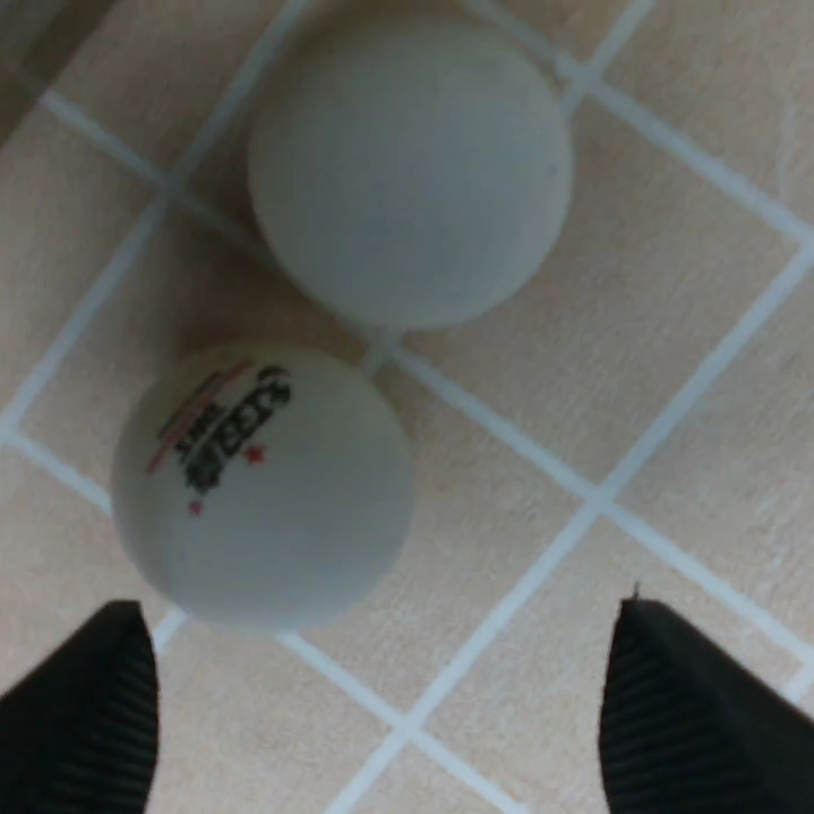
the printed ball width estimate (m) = 0.040
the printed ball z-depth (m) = 0.122
